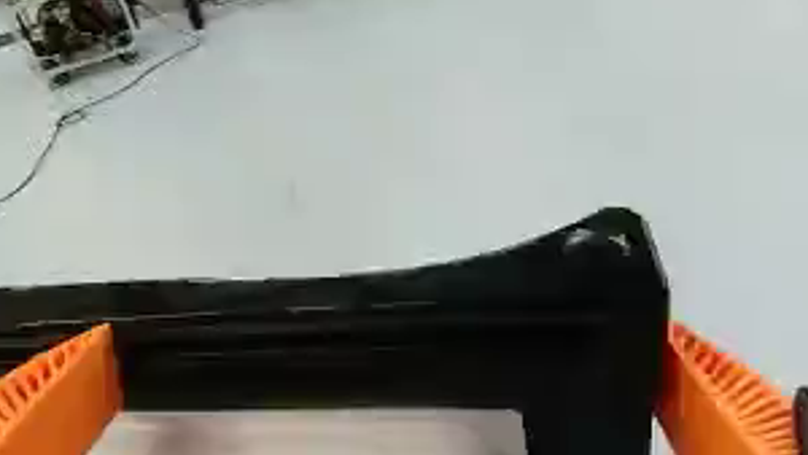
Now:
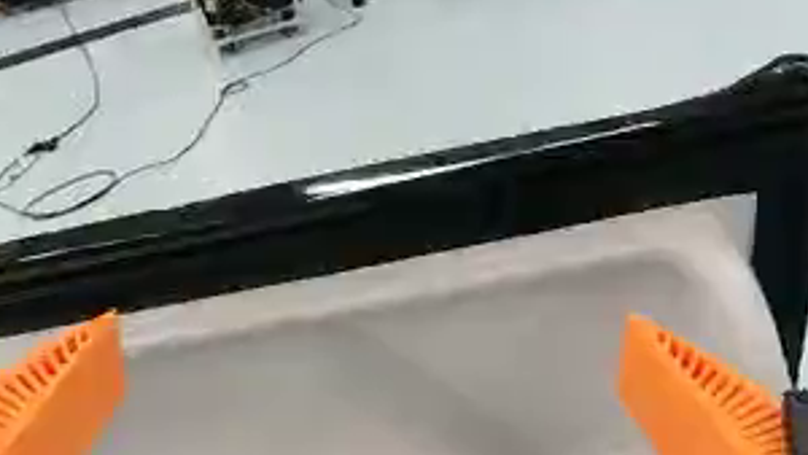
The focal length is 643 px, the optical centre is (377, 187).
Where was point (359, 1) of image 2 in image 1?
[199, 24]
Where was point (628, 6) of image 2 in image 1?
[453, 17]
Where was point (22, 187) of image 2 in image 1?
out of view
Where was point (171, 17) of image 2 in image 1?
out of view
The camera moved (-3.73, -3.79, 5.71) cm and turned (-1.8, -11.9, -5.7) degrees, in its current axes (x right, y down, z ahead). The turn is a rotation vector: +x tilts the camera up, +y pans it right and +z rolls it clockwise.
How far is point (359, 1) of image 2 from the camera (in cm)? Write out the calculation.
Same point in image 1: (199, 24)
Lens distortion: small
With the camera's turn undone = (199, 24) rotated by (1.8, 11.9, 5.7) degrees = (353, -2)
Parallax in x = 353 - 359 = -6 px, too small to triangulate
Depth ≈ 350.9 cm
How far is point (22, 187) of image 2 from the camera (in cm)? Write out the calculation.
Same point in image 1: out of view, so can't triangulate
Depth ≈ 241.9 cm
